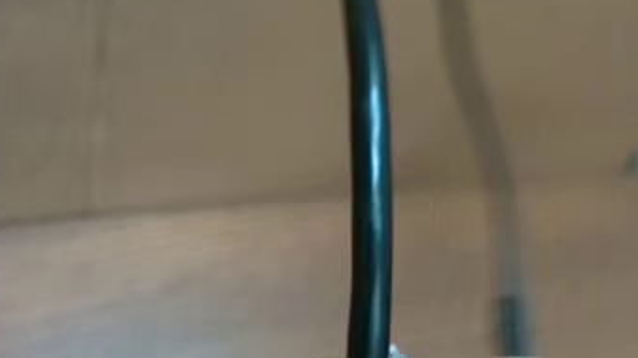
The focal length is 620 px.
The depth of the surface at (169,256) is 54.0 cm.
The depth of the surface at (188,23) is 39.3 cm.
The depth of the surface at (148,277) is 52.4 cm.
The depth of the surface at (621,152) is 77.0 cm.
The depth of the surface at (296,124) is 51.5 cm.
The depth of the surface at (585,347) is 62.5 cm.
